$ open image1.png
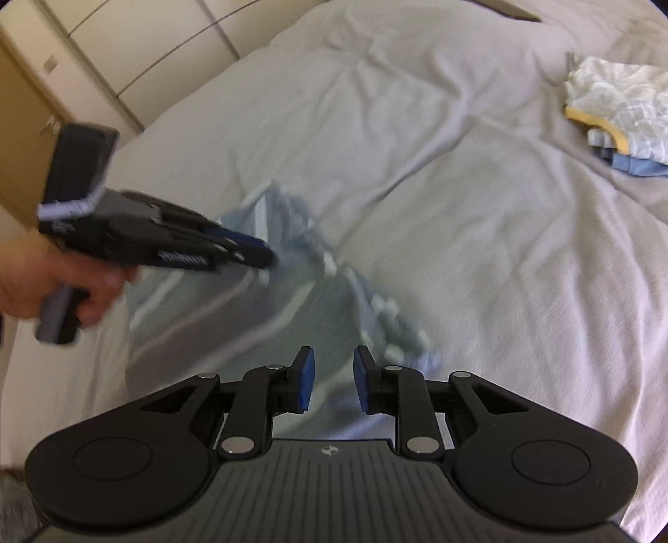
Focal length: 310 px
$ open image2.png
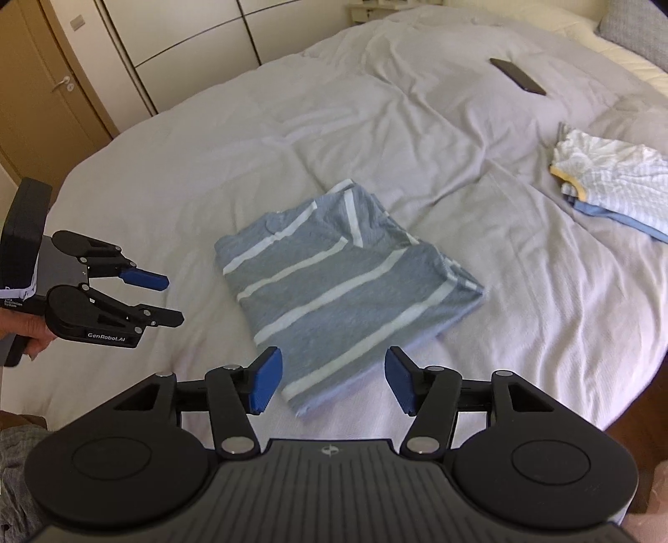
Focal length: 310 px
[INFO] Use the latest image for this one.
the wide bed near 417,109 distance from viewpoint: 0.566 m
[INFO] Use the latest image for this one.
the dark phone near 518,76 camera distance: 0.508 m
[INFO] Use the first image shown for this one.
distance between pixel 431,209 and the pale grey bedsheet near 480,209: 0.042 m
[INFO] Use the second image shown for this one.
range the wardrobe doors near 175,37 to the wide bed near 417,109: 1.362 m
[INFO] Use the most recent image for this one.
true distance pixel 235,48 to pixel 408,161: 1.433 m
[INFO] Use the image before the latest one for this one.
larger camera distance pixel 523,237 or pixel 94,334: pixel 94,334
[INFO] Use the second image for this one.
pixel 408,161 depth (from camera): 0.484 m
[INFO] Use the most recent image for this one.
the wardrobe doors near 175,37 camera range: 1.036 m
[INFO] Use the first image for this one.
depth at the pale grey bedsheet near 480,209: 0.225 m
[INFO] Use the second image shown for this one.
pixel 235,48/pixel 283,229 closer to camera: pixel 283,229
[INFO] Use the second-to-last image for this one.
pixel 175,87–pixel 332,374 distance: 1.649 m
